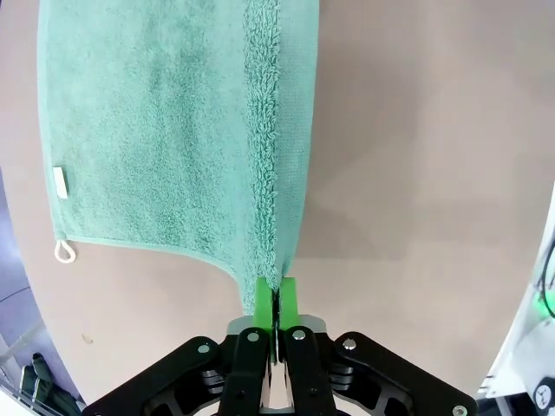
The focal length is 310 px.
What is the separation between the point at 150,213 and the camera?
0.262 m

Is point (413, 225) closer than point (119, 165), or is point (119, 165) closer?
point (413, 225)

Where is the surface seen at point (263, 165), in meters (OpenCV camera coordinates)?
(-0.006, -0.021, 0.136)

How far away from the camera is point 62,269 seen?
318 mm

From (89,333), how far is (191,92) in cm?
33.5

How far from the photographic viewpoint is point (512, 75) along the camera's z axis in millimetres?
170

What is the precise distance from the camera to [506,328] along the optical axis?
0.235 meters

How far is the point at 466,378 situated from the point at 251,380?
1.006ft

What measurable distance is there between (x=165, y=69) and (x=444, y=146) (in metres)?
0.218

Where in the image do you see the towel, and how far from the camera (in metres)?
(173, 131), 0.234 metres

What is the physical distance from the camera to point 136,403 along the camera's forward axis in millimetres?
71

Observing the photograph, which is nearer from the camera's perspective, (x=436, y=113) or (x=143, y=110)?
(x=436, y=113)

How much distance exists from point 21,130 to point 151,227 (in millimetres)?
211

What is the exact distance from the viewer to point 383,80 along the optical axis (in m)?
0.194

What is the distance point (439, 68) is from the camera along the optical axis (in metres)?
0.182

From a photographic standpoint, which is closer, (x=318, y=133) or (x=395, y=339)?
(x=318, y=133)

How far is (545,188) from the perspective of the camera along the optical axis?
189 millimetres

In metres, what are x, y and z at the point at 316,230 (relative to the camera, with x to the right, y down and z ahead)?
(0.031, 0.012, 0.239)
